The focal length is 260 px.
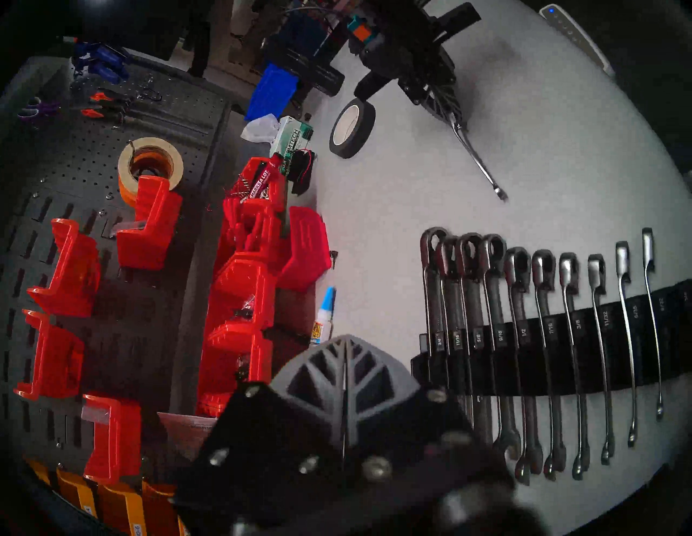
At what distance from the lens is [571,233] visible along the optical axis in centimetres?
18.0

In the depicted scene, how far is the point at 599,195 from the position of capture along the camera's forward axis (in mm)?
165

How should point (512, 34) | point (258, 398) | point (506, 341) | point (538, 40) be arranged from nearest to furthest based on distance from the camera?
point (258, 398) < point (506, 341) < point (538, 40) < point (512, 34)

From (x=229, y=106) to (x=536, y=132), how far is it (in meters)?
0.80

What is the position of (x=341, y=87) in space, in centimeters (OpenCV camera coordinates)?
(-0.8, -43.8, 59.6)

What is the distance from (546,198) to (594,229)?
49 millimetres

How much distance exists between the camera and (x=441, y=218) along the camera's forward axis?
0.941 ft

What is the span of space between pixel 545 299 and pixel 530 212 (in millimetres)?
77

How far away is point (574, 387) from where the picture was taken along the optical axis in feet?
0.46

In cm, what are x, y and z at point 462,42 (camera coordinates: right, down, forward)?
(16.2, -31.2, 30.4)

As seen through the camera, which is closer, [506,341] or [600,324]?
[600,324]

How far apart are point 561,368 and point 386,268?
220mm

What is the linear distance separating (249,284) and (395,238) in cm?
25.9

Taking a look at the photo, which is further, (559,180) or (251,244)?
(251,244)

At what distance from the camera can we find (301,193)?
0.63m

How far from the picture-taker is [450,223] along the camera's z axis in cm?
27.5

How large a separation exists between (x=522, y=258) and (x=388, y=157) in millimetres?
263

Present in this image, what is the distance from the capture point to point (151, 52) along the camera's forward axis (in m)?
0.46

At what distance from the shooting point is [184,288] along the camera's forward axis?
488 millimetres

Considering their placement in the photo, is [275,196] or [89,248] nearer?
[89,248]

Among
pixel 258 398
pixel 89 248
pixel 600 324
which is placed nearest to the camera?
pixel 258 398

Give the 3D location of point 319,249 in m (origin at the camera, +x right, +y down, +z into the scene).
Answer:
(-0.044, -0.035, 0.463)

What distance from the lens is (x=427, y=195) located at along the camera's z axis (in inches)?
12.20
